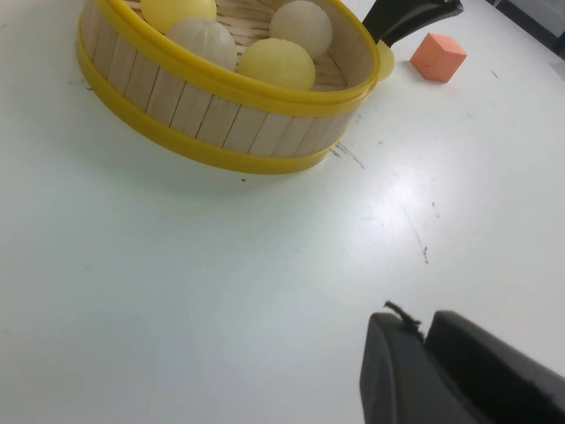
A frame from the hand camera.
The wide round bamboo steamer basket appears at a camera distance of 13.4 in.
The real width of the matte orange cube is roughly 1.8 in.
